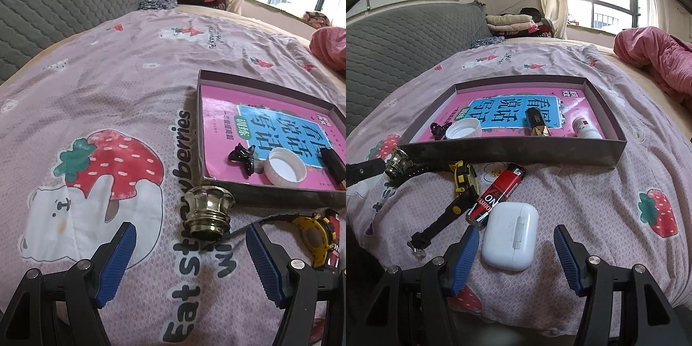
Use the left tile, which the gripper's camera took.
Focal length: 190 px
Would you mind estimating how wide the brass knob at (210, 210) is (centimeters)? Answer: 3.2 centimeters
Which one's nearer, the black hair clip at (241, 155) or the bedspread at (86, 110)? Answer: the black hair clip
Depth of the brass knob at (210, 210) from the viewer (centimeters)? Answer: 14.5 centimeters
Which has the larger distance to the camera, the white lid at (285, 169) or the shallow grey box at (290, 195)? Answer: the white lid
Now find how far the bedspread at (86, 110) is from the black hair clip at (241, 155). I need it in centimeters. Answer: 21.6 centimeters
